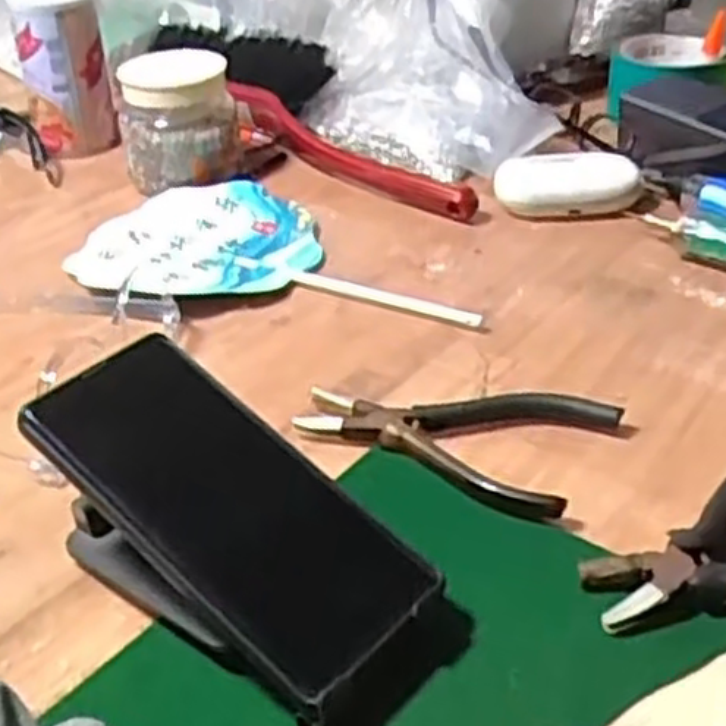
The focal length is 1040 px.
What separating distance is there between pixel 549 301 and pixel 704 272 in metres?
0.099

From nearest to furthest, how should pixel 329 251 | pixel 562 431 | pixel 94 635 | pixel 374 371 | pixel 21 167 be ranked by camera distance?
1. pixel 94 635
2. pixel 562 431
3. pixel 374 371
4. pixel 329 251
5. pixel 21 167

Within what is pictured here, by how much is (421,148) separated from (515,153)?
0.269ft

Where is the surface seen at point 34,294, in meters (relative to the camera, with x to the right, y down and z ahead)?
(-0.195, -0.041, 0.617)

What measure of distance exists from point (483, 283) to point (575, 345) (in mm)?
78

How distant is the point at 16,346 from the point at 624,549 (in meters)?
0.348

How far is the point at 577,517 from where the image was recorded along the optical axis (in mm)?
444

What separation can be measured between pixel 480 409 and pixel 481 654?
0.452 feet

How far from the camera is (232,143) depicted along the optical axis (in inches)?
28.86

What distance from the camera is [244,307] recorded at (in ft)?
1.962

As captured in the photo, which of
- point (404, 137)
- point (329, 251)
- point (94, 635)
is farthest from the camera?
point (404, 137)

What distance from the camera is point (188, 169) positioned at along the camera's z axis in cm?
71.8

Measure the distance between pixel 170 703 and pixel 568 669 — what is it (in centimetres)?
14.3

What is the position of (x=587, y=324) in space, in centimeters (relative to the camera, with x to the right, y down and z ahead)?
(12.1, -2.1, 56.6)

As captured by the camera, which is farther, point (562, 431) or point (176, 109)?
point (176, 109)

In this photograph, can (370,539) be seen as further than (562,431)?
No

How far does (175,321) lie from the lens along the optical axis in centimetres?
58.1

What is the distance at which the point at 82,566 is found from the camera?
16.97 inches

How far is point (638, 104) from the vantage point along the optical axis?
720 mm

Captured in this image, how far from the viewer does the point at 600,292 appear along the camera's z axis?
0.597m

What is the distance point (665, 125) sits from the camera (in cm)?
69.4

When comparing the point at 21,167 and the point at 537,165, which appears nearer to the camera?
the point at 537,165

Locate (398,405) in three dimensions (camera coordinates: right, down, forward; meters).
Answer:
(0.017, 0.021, 0.511)
